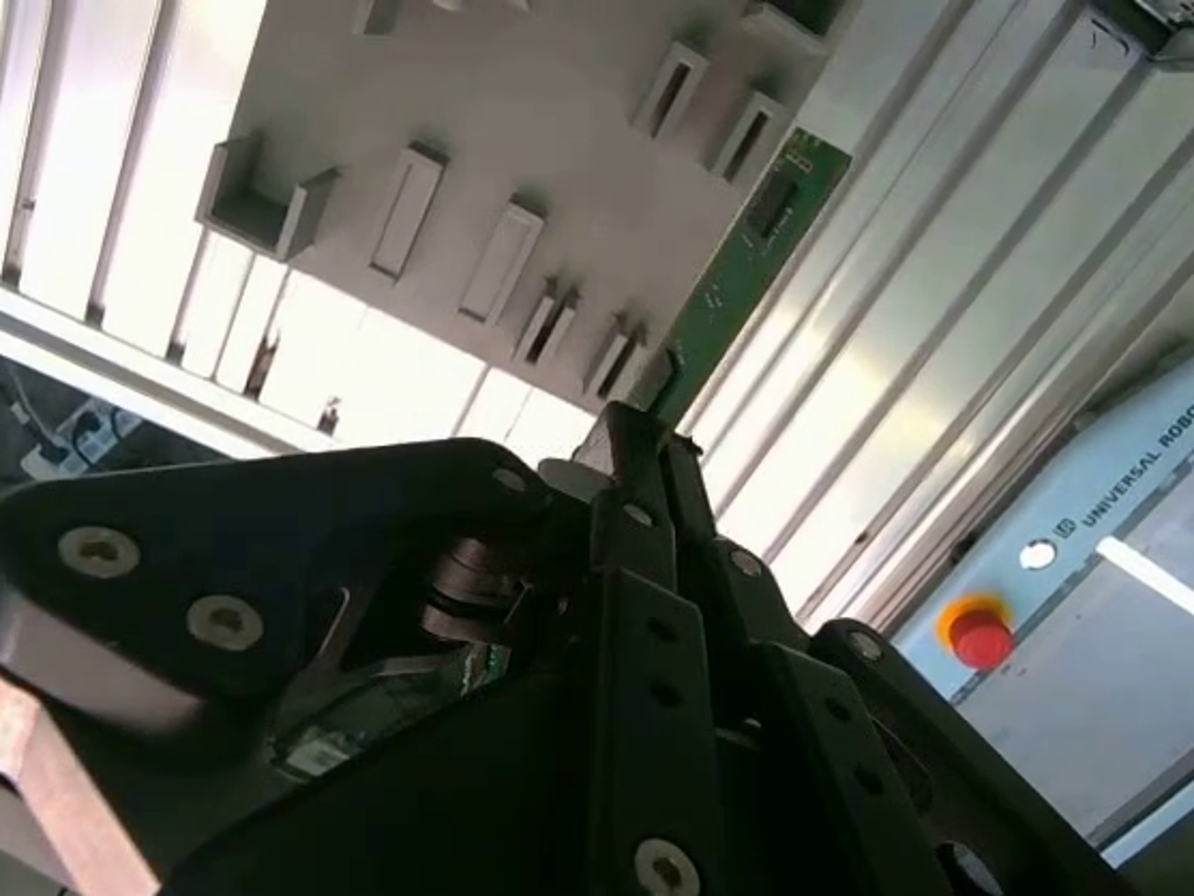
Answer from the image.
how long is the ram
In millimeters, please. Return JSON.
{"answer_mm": 60}

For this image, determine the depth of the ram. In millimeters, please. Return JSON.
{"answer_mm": 167}

